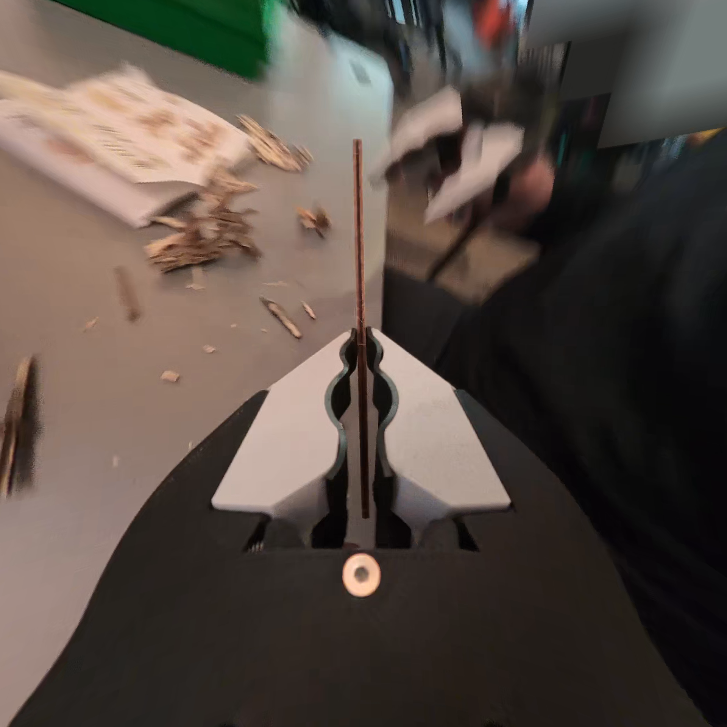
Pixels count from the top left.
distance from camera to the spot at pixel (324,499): 7.0cm
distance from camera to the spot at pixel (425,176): 28.1cm
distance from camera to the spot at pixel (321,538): 23.7cm
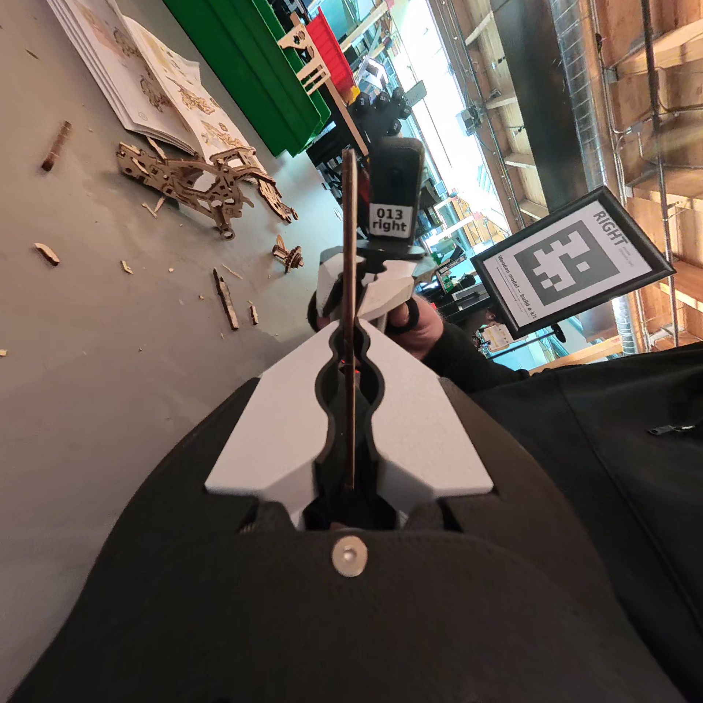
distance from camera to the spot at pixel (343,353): 12.9cm
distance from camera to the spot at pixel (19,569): 10.1cm
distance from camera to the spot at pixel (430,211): 334.2cm
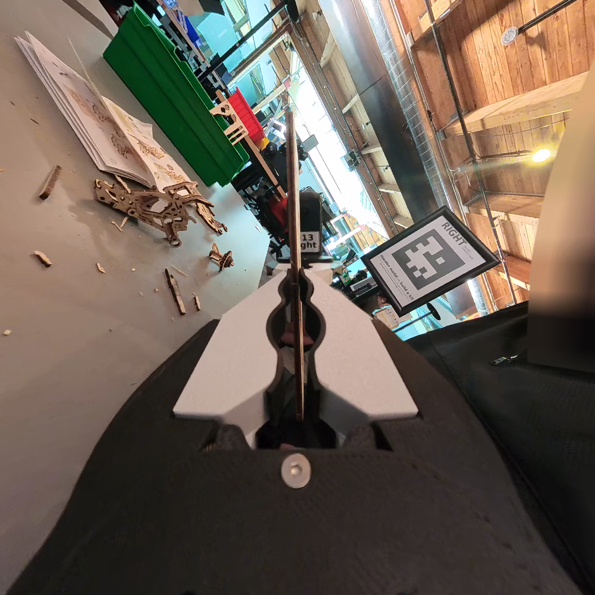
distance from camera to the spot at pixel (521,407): 21.4cm
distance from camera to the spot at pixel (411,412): 6.4cm
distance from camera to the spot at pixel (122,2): 229.1cm
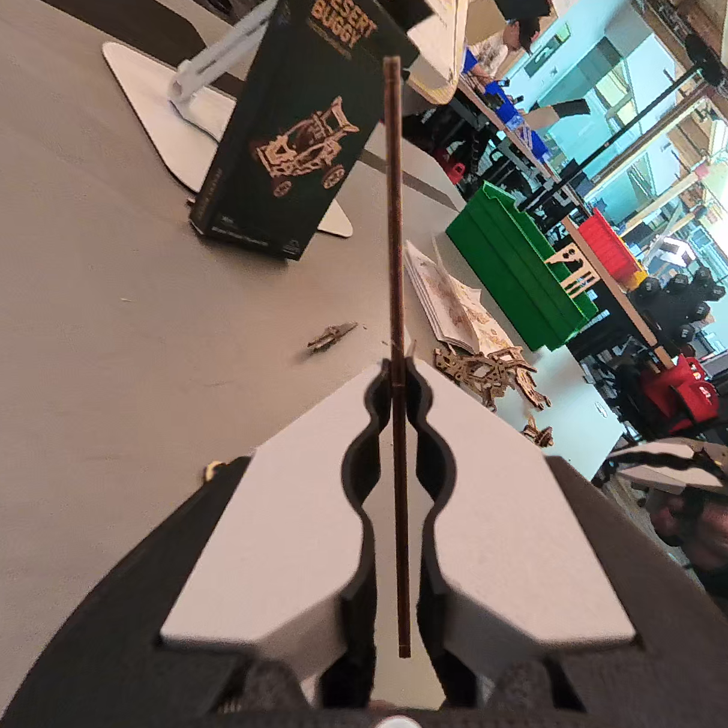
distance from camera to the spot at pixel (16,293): 24.8cm
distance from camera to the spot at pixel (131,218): 33.7cm
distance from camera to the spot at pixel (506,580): 6.6cm
